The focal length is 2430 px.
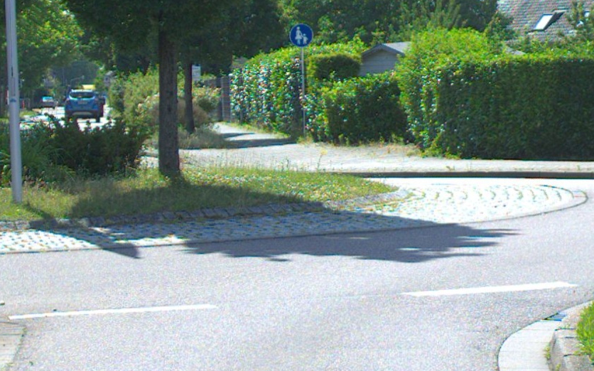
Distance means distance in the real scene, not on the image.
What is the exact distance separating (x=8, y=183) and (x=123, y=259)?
6450mm

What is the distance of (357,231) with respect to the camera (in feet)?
79.8

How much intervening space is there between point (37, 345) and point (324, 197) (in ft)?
39.1

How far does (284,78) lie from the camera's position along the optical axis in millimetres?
74170

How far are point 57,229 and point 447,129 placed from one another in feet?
91.5

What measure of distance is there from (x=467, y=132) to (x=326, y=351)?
35.1m

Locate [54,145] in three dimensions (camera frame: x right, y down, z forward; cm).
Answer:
(-293, -48, 2940)

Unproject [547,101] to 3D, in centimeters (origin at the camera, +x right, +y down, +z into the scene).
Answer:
(479, -160, 4657)

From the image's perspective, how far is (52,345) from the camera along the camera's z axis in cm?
1579

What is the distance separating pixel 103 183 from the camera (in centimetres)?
2867

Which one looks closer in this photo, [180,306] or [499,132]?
[180,306]

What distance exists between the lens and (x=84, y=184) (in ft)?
93.2

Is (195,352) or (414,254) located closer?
(195,352)

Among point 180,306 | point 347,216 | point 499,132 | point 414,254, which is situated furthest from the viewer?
point 499,132

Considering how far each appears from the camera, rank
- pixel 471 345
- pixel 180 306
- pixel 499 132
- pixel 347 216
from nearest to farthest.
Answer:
pixel 471 345
pixel 180 306
pixel 347 216
pixel 499 132

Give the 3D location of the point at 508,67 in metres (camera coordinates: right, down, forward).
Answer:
(4.12, -2.28, 47.49)

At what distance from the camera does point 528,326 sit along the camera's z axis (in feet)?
54.8

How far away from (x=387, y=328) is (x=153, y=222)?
9.11 metres

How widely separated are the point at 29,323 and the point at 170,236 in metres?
6.57

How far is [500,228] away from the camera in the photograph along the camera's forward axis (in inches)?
972

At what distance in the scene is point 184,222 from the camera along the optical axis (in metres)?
25.4

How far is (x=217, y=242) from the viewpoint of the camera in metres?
23.3

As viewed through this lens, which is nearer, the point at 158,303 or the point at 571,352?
the point at 571,352
